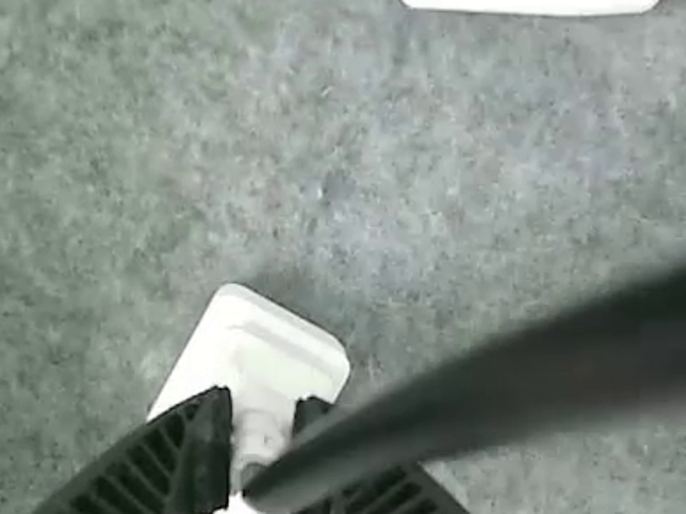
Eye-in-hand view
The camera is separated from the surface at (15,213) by 0.17m.
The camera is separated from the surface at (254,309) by 0.15m.
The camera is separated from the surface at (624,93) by 0.17m.
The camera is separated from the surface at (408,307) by 0.17m.
